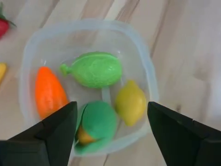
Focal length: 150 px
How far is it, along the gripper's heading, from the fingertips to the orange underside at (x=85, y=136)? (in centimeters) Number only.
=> 3.1
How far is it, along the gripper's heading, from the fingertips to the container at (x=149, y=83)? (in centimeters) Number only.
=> 9.2
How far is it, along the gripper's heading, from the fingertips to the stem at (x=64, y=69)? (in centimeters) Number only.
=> 9.3
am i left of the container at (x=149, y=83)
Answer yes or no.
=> Yes
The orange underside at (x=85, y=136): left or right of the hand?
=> left
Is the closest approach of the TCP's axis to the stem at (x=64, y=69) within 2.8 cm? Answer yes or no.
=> No
